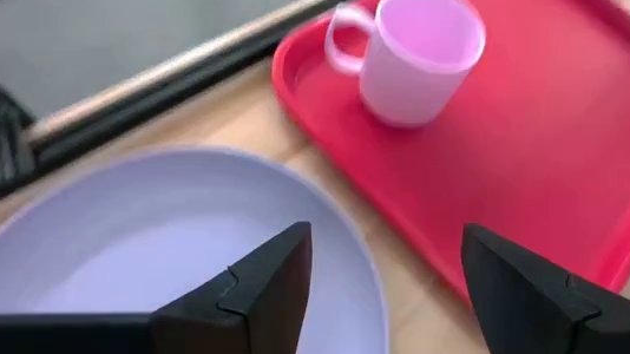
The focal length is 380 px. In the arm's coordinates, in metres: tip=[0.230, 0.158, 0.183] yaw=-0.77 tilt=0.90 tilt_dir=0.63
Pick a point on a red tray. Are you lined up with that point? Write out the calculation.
Red tray: at (552, 156)
Spot straight below the gripper: (320, 337)
Error right in the picture ~ 0.223 m
Error up in the picture ~ 0.171 m
Picture right, in the arm's axes = (cos(yaw), sin(yaw)) = (cos(-0.77), sin(-0.77)) = (0.718, -0.696)
Picture up, in the arm's axes = (-sin(yaw), cos(yaw)) = (0.696, 0.718)
Move = error right * picture right + error up * picture up = 0.223 * (0.718, -0.696) + 0.171 * (0.696, 0.718) = (0.279, -0.032) m
Goal = tip + move = (0.230, 0.158) + (0.279, -0.032) = (0.509, 0.126) m
Length of the move = sqrt(0.279**2 + (-0.032)**2) = 0.281 m
Lined up (within 0.02 m)? 0.281 >= 0.02, so no
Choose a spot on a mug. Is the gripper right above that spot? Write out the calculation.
Mug: at (427, 32)
Spot straight below the gripper: (320, 337)
Error right in the picture ~ 0.071 m
Error up in the picture ~ 0.232 m
Picture right, in the arm's axes = (cos(yaw), sin(yaw)) = (cos(-0.77), sin(-0.77)) = (0.718, -0.696)
Picture up, in the arm's axes = (-sin(yaw), cos(yaw)) = (0.696, 0.718)
Move = error right * picture right + error up * picture up = 0.071 * (0.718, -0.696) + 0.232 * (0.696, 0.718) = (0.212, 0.117) m
Goal = tip + move = (0.230, 0.158) + (0.212, 0.117) = (0.442, 0.275) m
Length of the move = sqrt(0.212**2 + 0.117**2) = 0.242 m
Lined up (within 0.02 m)? 0.242 >= 0.02, so no
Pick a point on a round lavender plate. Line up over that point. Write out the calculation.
Round lavender plate: at (131, 236)
Spot straight below the gripper: (320, 337)
Error right in the picture ~ -0.138 m
Error up in the picture ~ 0.062 m
Picture right, in the arm's axes = (cos(yaw), sin(yaw)) = (cos(-0.77), sin(-0.77)) = (0.718, -0.696)
Picture up, in the arm's axes = (-sin(yaw), cos(yaw)) = (0.696, 0.718)
Move = error right * picture right + error up * picture up = -0.138 * (0.718, -0.696) + 0.062 * (0.696, 0.718) = (-0.056, 0.141) m
Goal = tip + move = (0.230, 0.158) + (-0.056, 0.141) = (0.174, 0.299) m
Length of the move = sqrt((-0.056)**2 + 0.141**2) = 0.152 m
Lined up before the move (within 0.02 m)? 0.152 >= 0.02, so no
